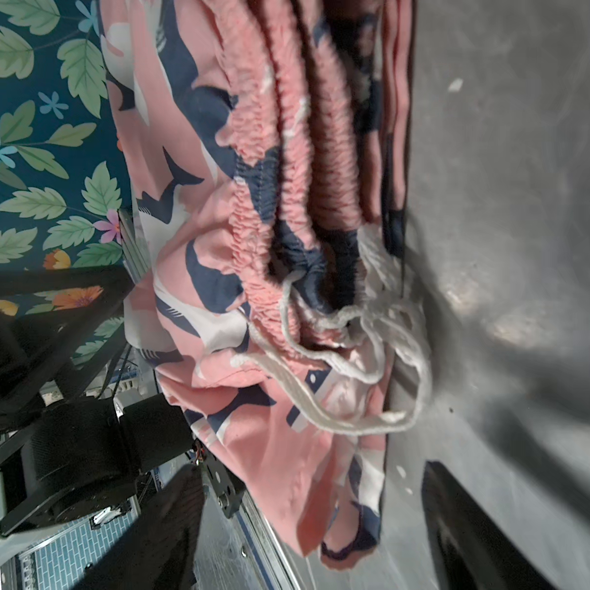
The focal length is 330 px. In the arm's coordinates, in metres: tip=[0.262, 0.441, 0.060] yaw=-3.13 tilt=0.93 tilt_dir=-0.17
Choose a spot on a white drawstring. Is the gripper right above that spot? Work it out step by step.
White drawstring: at (358, 428)
Going straight down, the gripper lands at: (377, 425)
Offset right in the image ≈ -0.004 m
Offset up in the image ≈ -0.001 m
Image right, in the arm's axes = (cos(yaw), sin(yaw)) = (cos(-3.13), sin(-3.13)) = (-1.000, -0.012)
Image up, in the arm's axes = (-sin(yaw), cos(yaw)) = (0.012, -1.000)
Move = offset right × image right + offset up × image up = -0.004 × (-1.000, -0.012) + (-0.001) × (0.012, -1.000) = (0.004, 0.001) m
Goal = tip + move = (0.262, 0.441) + (0.004, 0.001) = (0.266, 0.442) m
Length of the move = √(0.004² + 0.001²) = 0.004 m
Lined up (within 0.02 m)? 0.004 < 0.02, so yes
